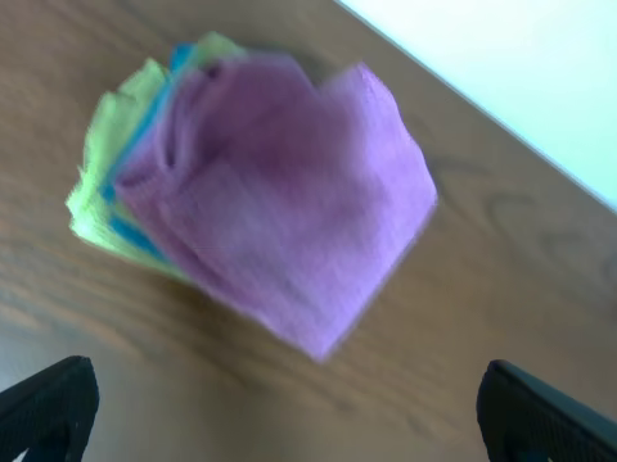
### With the point at (x=40, y=216) as zero, what's the depth of the point at (x=428, y=399)? Report lengths in mm. Digits only.
144

### How far back from the lens is the point at (x=160, y=271)? Report lengths in mm. Digits only.
282

### Estimate how far from the lens the point at (x=75, y=312) is. Report lengths in mm. Digits only.
253

### If I'm looking through this camera, how far away is the point at (x=73, y=249)? Report lengths in mm. Digits only.
257

